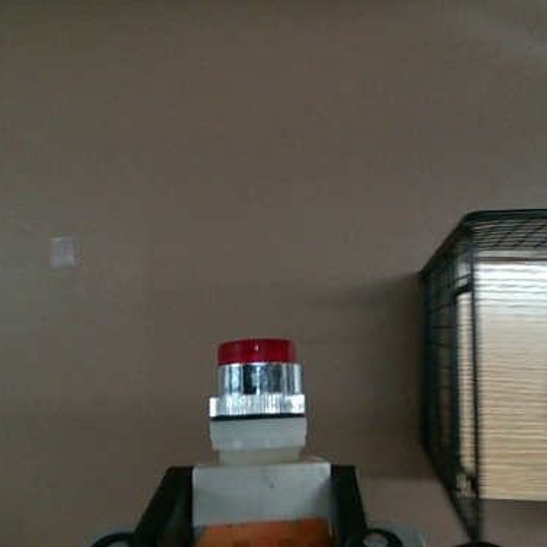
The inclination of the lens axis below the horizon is 79 deg.
